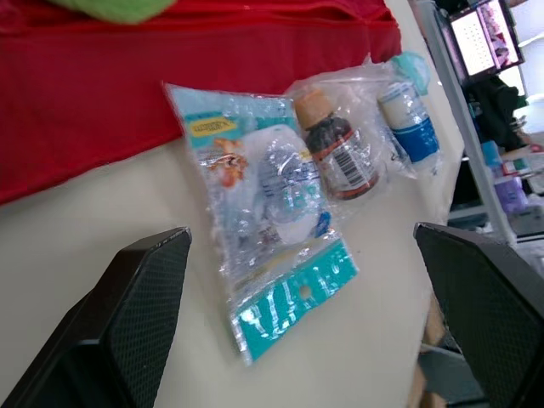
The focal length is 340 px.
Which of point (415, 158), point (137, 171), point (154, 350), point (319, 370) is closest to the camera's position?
point (154, 350)

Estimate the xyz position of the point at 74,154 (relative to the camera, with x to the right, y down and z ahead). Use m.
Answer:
(-0.054, -0.014, 0.088)

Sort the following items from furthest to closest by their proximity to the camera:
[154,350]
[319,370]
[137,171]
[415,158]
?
[415,158] > [319,370] > [137,171] > [154,350]

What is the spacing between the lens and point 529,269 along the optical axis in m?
0.065

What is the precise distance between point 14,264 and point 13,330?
0.045 feet

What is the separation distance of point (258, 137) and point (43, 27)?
3.06 inches

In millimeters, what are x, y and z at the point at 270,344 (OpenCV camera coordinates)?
(-2, 52, 123)

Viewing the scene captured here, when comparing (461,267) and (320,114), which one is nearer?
(461,267)

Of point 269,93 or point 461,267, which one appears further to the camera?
point 269,93

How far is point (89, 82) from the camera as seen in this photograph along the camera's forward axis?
9.2 cm

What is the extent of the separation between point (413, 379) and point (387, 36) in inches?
12.48

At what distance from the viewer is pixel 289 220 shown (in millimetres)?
144

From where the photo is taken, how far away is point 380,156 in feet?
0.693

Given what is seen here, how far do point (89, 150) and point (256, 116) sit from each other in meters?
0.070

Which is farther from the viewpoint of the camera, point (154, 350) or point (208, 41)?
point (208, 41)

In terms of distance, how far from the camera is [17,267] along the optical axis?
0.238 ft

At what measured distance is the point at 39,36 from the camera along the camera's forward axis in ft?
0.276

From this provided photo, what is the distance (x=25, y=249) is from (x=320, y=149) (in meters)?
0.141

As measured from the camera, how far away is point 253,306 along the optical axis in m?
0.122

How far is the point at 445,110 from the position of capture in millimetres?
544

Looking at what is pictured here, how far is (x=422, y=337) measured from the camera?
23.8cm

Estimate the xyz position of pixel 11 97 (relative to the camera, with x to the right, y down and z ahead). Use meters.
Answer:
(-0.063, -0.026, 0.078)

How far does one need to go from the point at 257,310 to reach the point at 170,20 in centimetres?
11.0
